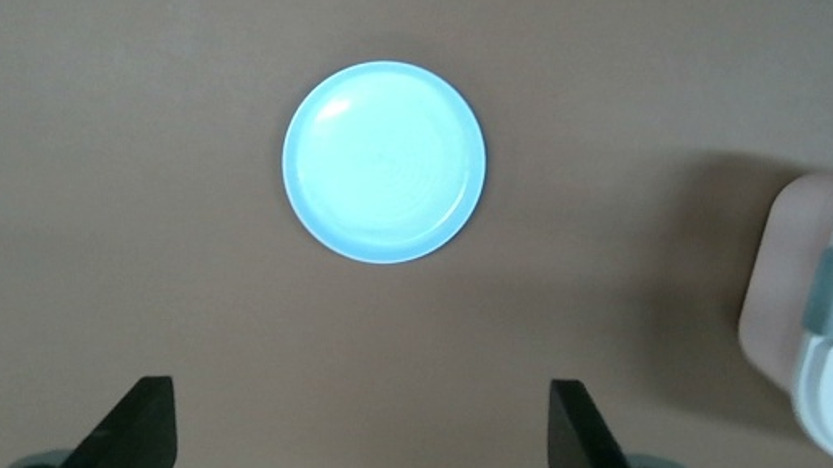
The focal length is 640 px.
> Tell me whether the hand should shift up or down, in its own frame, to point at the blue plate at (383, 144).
up
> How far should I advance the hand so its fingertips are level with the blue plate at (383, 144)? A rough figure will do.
17 inches
